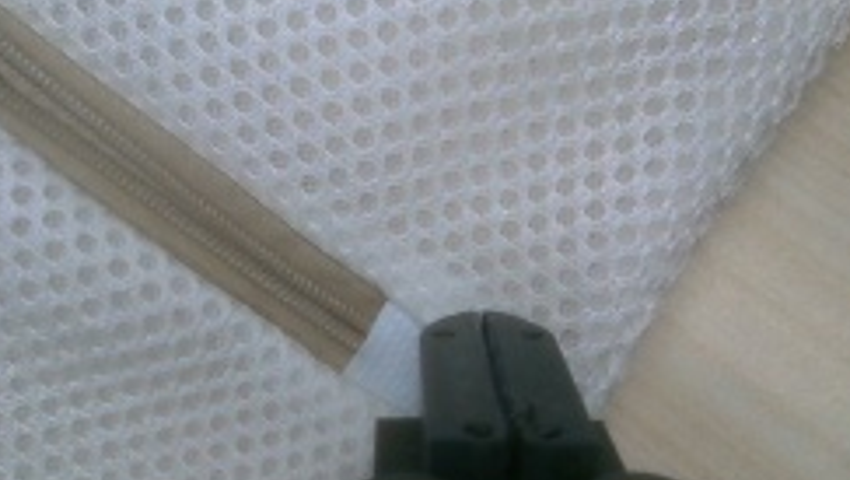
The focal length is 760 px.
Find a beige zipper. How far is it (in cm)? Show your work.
Pixel: (106, 173)
Opposite edges: (71, 177), (128, 102)
Size in the image = sqrt((128 - 71)^2 + (177 - 102)^2) = 94 px
Physical size ≈ 1.5 cm
Distance = focal length * physical size / size in the image = 760 * 1.5 / 94 = 12.1 cm
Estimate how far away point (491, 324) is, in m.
0.090
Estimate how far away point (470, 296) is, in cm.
10.3
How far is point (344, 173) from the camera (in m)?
0.111
